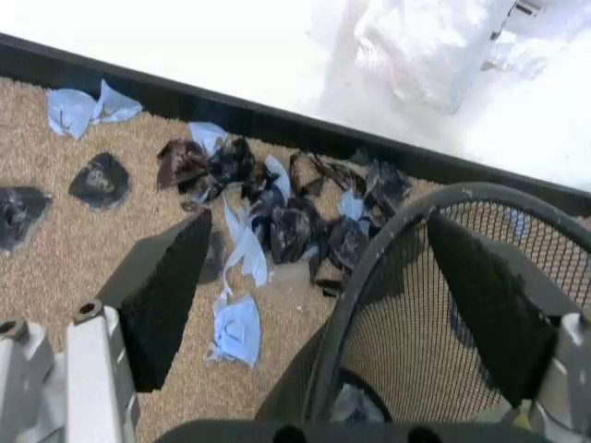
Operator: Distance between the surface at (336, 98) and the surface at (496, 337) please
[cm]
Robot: Around 35.7 cm.
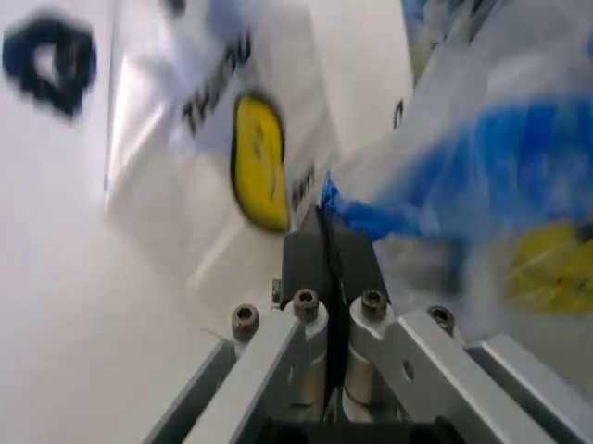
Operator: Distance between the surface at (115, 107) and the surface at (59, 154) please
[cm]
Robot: Around 5.1 cm.
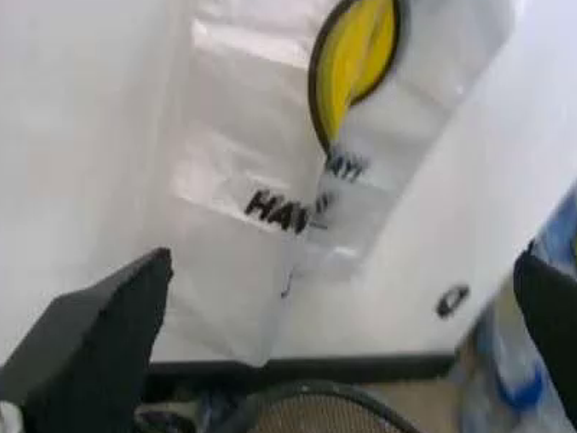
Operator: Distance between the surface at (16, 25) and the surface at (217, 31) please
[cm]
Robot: Around 12.4 cm.
